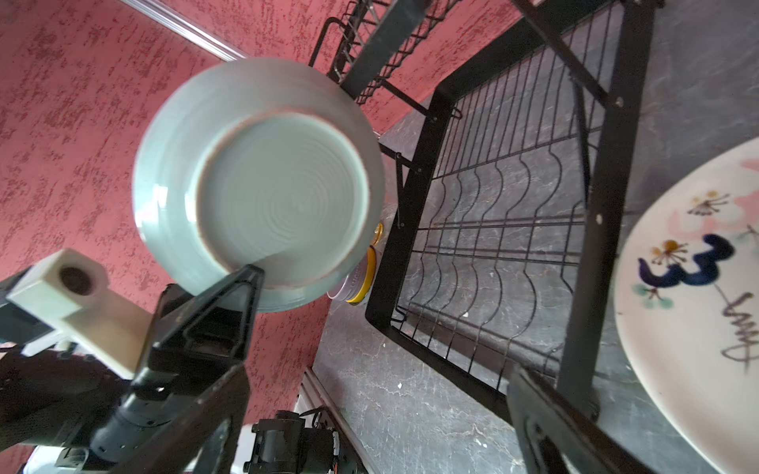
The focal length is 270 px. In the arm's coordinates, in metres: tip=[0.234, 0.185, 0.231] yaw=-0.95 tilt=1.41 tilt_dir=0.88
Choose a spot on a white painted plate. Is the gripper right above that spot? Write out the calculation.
White painted plate: at (259, 183)
Going straight down, the gripper lands at: (653, 442)
Gap right in the image ≈ -0.049 m
Gap up in the image ≈ 0.126 m
Image right, in the arm's axes = (cos(yaw), sin(yaw)) = (cos(-0.95), sin(-0.95)) = (0.582, -0.813)
Image up, in the arm's axes = (-sin(yaw), cos(yaw)) = (0.813, 0.582)
Move = gap right * image right + gap up * image up = -0.049 * (0.582, -0.813) + 0.126 * (0.813, 0.582) = (0.074, 0.113) m
New position = tip + move = (0.234, 0.185) + (0.074, 0.113) = (0.308, 0.298) m
Length of the move = sqrt(0.074^2 + 0.113^2) = 0.135 m
Lined up (within 0.02 m)? 0.135 >= 0.02, so no
